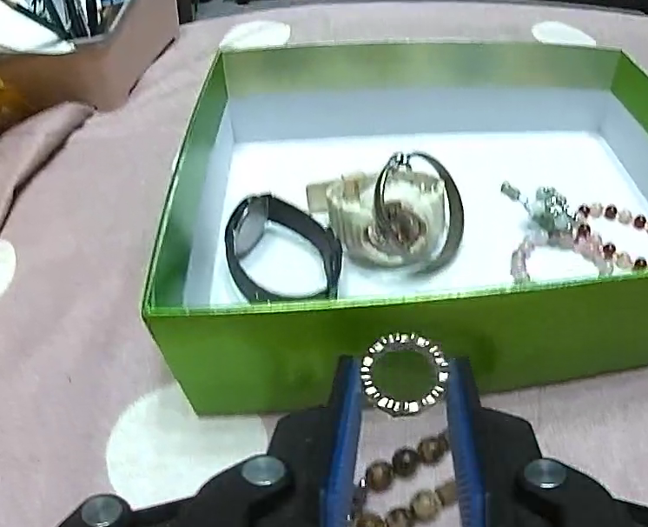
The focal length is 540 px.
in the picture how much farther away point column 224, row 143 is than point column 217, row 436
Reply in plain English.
The depth gap between point column 217, row 436 and the farther point column 224, row 143 is 10.6 centimetres.
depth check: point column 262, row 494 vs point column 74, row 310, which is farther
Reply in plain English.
Of the two, point column 262, row 494 and point column 74, row 310, the farther is point column 74, row 310.
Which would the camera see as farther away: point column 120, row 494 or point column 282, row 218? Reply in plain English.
Of point column 120, row 494 and point column 282, row 218, the one with the larger depth is point column 282, row 218.
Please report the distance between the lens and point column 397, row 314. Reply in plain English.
Looking through the camera, point column 397, row 314 is about 17.3 centimetres away.
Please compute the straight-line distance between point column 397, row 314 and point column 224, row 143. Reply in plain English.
The vector from point column 397, row 314 to point column 224, row 143 has a length of 19.5 centimetres.
